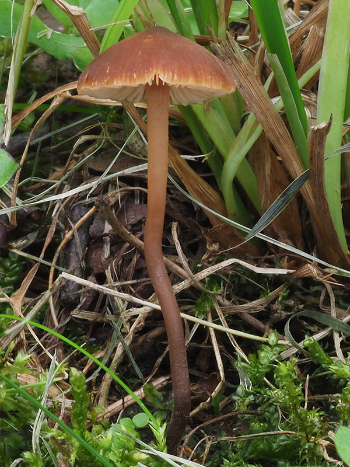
How broad is the mushroom at pixel (158, 84) (centimeters)? Digits only. -> 3.0
Can you estimate how long the mushroom at pixel (158, 84) is (centimeters)? Digits only. -> 8.3
I want to know how far the brown mushroom cap at pixel (157, 66) is from the mushroom at pixel (158, 84). Report lengths in centimeters. Digits only. -> 1.1
From the camera, how far is the brown mushroom cap at pixel (157, 66) (centimeters)? Digits only. -> 12.3
